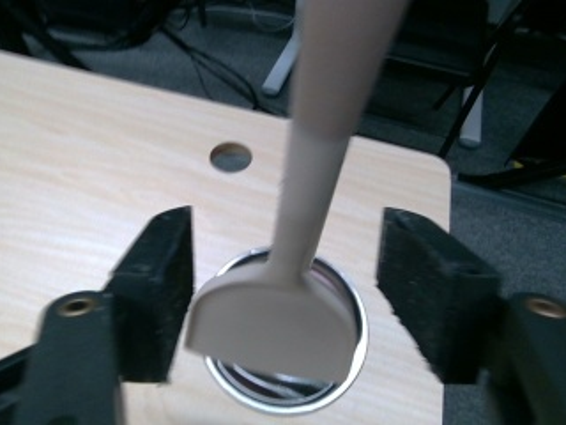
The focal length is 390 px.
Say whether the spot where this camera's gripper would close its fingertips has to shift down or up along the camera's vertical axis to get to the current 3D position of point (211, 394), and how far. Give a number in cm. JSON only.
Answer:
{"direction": "down", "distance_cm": 13.7}

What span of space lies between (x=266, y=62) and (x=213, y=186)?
1299 millimetres

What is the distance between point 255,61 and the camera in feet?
5.188

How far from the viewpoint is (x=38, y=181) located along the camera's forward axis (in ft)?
1.315

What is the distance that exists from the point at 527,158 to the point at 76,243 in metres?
1.409

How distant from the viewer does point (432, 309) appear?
0.079 m

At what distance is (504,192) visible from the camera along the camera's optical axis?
1.269m

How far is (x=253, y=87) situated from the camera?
1.484 metres

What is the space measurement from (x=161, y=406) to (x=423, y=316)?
275 millimetres

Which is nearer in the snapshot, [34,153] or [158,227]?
[158,227]

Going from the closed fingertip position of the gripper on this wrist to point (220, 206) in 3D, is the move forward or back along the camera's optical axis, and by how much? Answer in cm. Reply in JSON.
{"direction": "forward", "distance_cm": 29.1}

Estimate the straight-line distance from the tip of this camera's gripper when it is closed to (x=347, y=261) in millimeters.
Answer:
277

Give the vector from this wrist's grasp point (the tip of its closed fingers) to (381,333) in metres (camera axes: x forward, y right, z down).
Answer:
(0.229, 0.085, 0.099)

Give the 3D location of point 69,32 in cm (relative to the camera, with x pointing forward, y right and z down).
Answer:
(155.4, -90.3, -76.2)

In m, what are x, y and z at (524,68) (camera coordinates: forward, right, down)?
(1.680, 1.007, -0.604)

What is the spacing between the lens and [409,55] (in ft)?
3.163

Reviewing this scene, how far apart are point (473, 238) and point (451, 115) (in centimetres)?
52.2

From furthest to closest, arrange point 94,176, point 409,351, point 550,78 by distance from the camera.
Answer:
point 550,78, point 94,176, point 409,351

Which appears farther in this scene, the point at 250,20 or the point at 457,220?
the point at 250,20

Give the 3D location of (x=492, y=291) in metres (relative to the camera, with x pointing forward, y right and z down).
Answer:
(0.072, 0.037, 0.014)

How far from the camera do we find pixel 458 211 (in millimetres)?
1216

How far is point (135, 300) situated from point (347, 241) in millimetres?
335

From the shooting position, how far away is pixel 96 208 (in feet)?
1.273

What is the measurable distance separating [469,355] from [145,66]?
1674 millimetres

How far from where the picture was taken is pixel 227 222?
393 millimetres

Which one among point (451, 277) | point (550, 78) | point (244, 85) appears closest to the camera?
point (451, 277)
